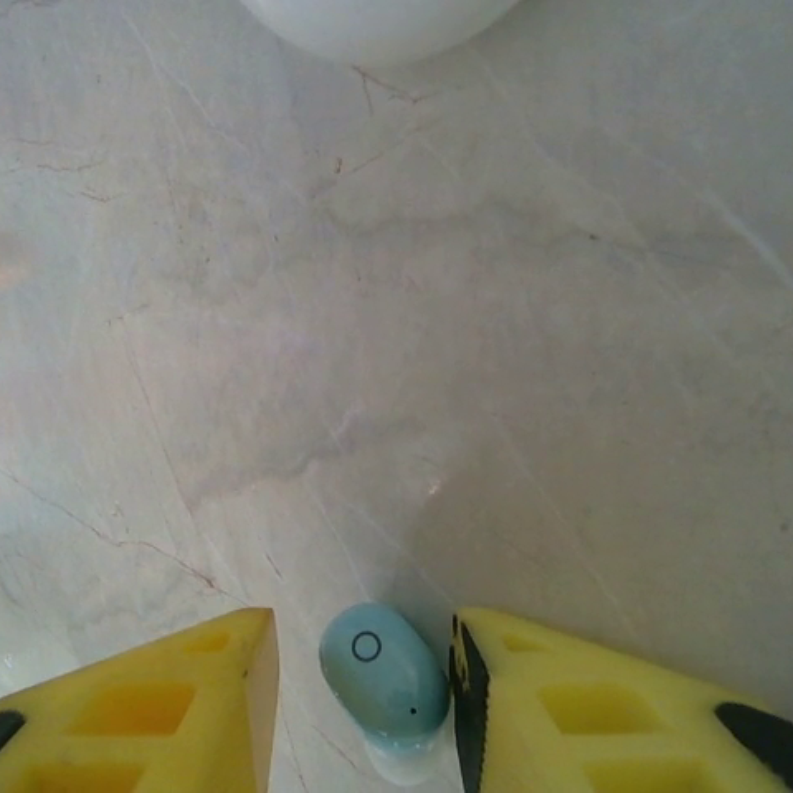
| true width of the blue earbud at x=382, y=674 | 15 millimetres. |
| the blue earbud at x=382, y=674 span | 21 millimetres. |
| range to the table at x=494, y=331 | 79 millimetres. |
